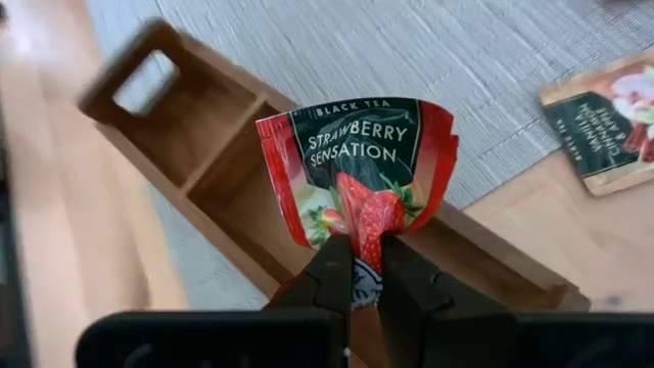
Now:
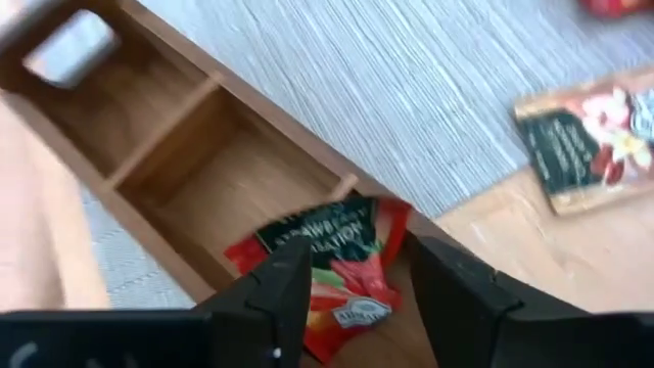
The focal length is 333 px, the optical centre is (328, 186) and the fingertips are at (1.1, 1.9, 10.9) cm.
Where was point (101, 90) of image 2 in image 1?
[168, 115]
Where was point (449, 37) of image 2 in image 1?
[471, 37]
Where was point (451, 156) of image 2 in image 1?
[481, 149]
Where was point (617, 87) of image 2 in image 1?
[649, 65]
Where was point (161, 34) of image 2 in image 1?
[216, 64]
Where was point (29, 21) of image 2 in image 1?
[116, 65]
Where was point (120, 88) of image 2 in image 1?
[182, 111]
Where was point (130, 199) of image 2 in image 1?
[199, 205]
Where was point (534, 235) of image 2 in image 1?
[570, 217]
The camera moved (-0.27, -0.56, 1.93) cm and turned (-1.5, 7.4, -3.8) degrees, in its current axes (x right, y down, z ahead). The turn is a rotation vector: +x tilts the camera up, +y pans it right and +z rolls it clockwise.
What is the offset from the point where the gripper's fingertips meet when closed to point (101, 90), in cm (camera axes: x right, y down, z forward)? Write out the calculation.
In image 1: (168, 115)
Lens distortion: small, but the parallax is too slight for a reliable depth
Depth ≈ 19.6 cm
Right of the camera = (x - centre x) × depth / focal length = (101 - 328) × 19.6 / 333 = -13.4 cm
Down from the camera = (y - centre y) × depth / focal length = (90 - 186) × 19.6 / 333 = -5.7 cm
Offset = (right, down, depth) - fingertips = (-13.4, -5.7, 19.6) - (1.1, 1.9, 10.9) = (-14.5, -7.6, 8.7) cm
Between the fingers? no
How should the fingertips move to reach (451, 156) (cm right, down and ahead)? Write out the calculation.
In image 1: (481, 149)
Lens distortion: small
Corrected for the turn = (481, 149) rotated by (1.5, -7.4, 3.8) degrees = (434, 151)
Disparity in x = 434 - 451 = -17 px
Pixels from centre = 434 - 328 = 106 px
Depth = (focal length × move right - pixels from centre × move ahead) / disparity = (333 × (-0.27) - 106 × 1.93) / (-17) = (-89.91 - 204.58) / (-17) = -294.49 / (-17) = 17.3 cm
Right of the camera = (x - centre x) × depth / focal length = (451 - 328) × 17.3 / 333 = 6.4 cm
Down from the camera = (y - centre y) × depth / focal length = (156 - 186) × 17.3 / 333 = -1.6 cm
Offset = (right, down, depth) - fingertips = (6.4, -1.6, 17.3) - (1.1, 1.9, 10.9) = (5.3, -3.5, 6.4) cm
Between the fingers? no
